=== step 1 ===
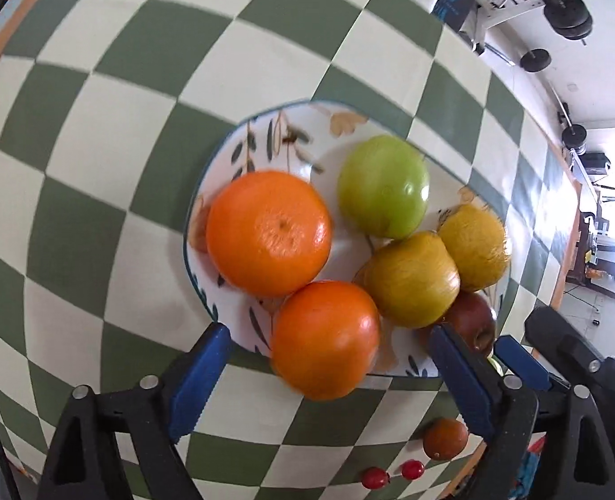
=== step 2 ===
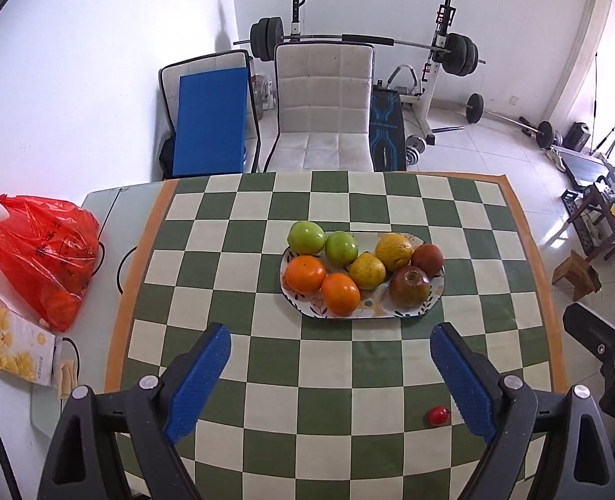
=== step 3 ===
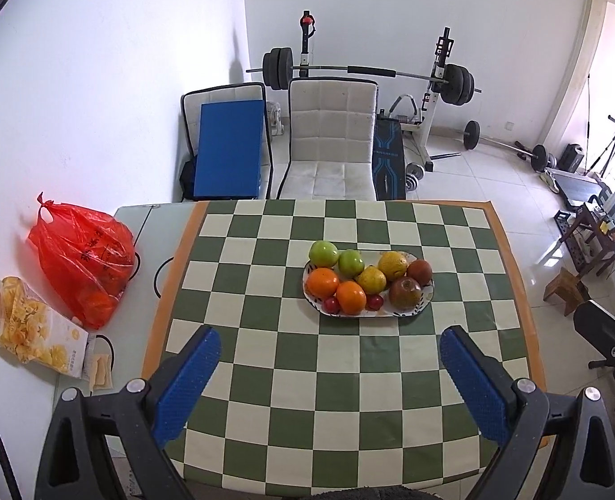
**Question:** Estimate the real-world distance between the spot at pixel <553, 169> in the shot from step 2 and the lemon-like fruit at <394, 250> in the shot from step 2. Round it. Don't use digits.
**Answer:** ninety-eight inches

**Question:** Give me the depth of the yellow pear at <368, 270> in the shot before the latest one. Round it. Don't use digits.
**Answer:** fifteen inches

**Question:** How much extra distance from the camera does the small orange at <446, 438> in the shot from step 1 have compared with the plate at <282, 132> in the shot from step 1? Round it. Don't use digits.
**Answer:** three inches

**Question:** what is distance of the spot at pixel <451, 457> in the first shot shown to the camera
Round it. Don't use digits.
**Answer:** nine inches

